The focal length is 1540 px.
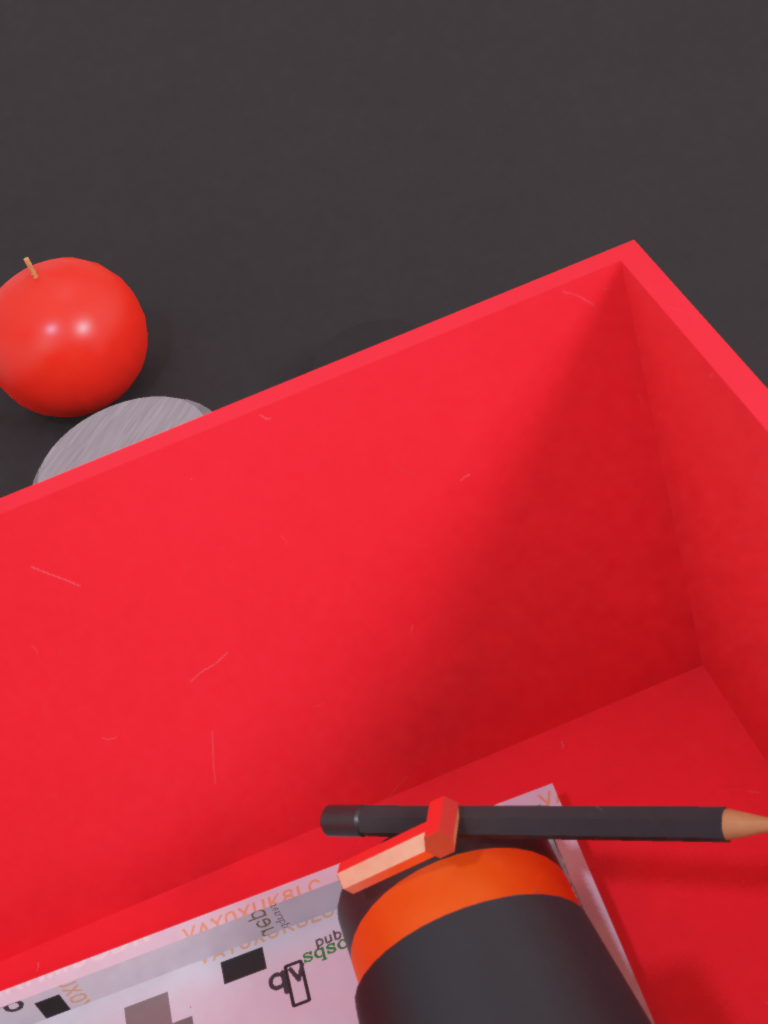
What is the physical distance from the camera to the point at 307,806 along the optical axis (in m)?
0.509

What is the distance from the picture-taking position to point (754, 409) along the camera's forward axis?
357mm

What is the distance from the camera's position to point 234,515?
42.9 cm

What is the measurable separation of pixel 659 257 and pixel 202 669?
348mm

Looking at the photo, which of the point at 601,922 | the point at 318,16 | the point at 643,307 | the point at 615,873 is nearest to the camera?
the point at 643,307

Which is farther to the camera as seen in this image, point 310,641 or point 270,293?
point 270,293

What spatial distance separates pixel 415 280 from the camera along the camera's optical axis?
74.8 cm

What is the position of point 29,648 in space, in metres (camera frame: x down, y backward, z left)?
(0.039, -0.437, 0.101)

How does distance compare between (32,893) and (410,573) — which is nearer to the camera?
(410,573)

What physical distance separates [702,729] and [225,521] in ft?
0.588

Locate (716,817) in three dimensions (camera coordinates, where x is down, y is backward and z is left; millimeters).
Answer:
(73, -367, -79)

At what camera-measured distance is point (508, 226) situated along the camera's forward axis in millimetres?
761

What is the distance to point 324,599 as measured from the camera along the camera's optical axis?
0.457 m

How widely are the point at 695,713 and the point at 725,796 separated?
35mm

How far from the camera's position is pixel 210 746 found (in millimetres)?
480

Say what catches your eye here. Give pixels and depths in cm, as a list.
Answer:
- hex key (404, 848): 39.4 cm

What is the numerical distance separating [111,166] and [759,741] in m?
0.597

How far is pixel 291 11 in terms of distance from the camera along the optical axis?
3.366 ft
